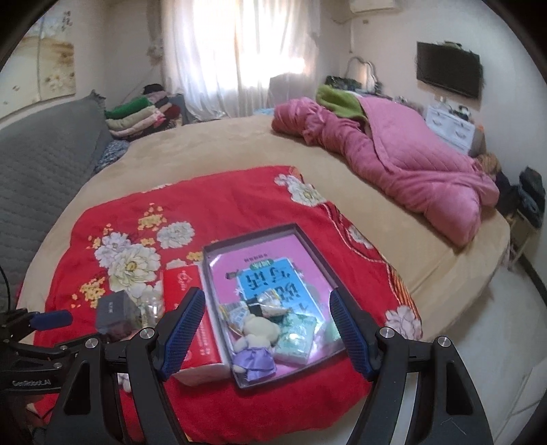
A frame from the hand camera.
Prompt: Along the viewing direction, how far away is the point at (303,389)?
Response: 25.0 centimetres

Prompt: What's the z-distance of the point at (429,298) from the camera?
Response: 34.6 centimetres

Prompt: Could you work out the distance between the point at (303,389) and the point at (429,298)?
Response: 32.4 centimetres

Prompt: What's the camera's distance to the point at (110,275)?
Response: 41.5 centimetres

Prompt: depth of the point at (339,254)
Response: 44.7 centimetres

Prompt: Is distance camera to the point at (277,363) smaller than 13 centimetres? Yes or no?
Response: no

